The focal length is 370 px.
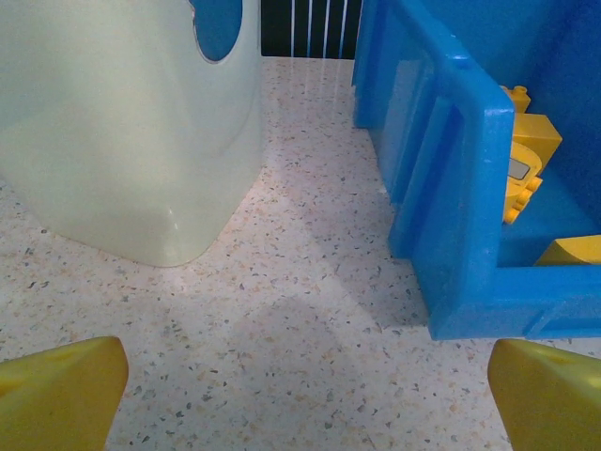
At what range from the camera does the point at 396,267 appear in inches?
8.20

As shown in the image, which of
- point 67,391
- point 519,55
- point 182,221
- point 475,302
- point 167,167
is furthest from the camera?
point 519,55

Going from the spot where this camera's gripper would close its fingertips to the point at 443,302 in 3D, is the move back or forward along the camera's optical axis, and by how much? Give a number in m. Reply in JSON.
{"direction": "forward", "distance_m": 0.049}

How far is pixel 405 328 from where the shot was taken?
0.183 metres

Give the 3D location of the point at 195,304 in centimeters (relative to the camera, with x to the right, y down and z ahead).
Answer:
(-5.4, 4.1, 18.8)

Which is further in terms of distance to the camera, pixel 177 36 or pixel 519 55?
pixel 519 55

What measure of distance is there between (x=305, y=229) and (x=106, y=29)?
14.5 cm

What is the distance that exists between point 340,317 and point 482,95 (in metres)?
0.119

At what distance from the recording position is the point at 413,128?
16.7 cm

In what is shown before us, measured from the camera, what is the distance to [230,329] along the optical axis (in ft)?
0.587

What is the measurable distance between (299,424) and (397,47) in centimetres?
19.5

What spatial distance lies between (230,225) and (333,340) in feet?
0.312

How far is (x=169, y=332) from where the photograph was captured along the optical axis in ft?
0.580

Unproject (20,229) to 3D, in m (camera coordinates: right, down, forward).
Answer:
(-0.169, 0.003, 0.218)

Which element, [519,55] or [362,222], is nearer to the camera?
[362,222]

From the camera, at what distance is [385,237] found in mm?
224

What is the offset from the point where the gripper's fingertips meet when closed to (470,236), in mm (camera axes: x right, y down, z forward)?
(57, -30, 32)

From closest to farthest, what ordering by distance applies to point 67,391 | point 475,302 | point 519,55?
point 67,391
point 475,302
point 519,55

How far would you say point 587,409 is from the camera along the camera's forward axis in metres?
0.063

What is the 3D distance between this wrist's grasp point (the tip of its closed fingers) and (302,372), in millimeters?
80

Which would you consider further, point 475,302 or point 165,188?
point 165,188

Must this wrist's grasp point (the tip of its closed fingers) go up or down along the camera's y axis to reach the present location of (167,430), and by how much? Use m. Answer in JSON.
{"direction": "down", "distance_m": 0.050}

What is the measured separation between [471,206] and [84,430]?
124 millimetres

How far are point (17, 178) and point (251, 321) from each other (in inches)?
5.39

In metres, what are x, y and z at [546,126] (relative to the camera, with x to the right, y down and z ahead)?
(0.171, -0.069, 0.252)

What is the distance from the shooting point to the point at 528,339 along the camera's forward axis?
0.155m

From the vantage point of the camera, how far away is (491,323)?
5.68 inches
